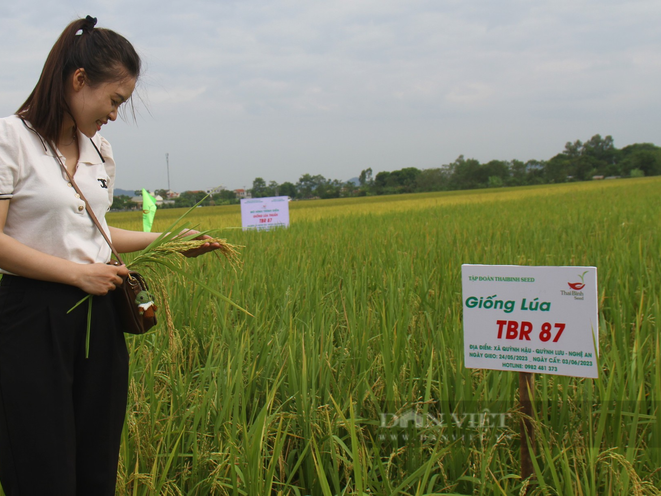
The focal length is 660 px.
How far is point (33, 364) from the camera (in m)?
1.544
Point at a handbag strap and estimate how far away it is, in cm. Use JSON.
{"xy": [79, 190], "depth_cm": 164.9}
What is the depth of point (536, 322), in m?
1.923
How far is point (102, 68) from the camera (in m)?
1.627
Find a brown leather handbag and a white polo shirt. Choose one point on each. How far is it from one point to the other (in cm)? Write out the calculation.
Brown leather handbag: pixel (129, 281), depth ≈ 164.8 cm
White polo shirt: pixel (44, 189), depth ≈ 157.3 cm
Difference in the image plane ≈ 29.3 cm
Depth difference = 164.8 - 157.3 = 7.5 cm
Total distance = sqrt(difference in the image plane^2 + depth difference^2) = sqrt(29.3^2 + 7.5^2) = 30.2 cm
